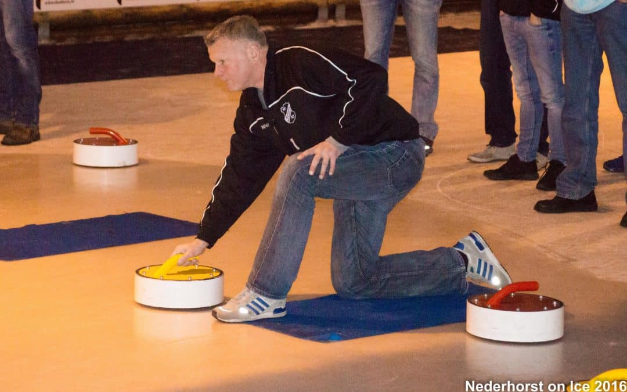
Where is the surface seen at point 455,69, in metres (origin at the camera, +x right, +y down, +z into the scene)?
(1.26, -1.12, 19.40)

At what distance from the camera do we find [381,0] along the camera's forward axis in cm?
1213

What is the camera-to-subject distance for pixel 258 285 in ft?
23.4

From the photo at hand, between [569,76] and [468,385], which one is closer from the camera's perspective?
[468,385]

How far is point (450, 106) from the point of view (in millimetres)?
15973

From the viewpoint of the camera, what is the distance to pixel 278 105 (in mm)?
7025

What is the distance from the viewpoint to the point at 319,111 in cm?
708

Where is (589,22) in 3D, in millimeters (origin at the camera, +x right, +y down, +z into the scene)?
(1211, -759, 9608)

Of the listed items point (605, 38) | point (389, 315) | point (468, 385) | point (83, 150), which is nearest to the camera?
point (468, 385)

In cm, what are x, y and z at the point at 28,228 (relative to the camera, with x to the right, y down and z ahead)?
(-124, 14, 949)

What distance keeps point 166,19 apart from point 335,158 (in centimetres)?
1768

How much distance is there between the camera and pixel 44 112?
49.7ft

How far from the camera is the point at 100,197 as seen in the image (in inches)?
421

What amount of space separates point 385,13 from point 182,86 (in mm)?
5359

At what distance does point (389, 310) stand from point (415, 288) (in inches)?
10.7

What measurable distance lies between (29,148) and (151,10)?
1124cm

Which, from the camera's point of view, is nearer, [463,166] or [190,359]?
[190,359]

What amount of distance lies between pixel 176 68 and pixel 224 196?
11.8 meters

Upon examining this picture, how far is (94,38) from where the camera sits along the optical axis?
22.9m

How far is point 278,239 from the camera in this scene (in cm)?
699

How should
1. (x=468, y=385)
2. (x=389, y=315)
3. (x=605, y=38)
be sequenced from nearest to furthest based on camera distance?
(x=468, y=385), (x=389, y=315), (x=605, y=38)

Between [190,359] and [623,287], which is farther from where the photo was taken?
[623,287]

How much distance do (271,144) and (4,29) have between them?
5.63 metres
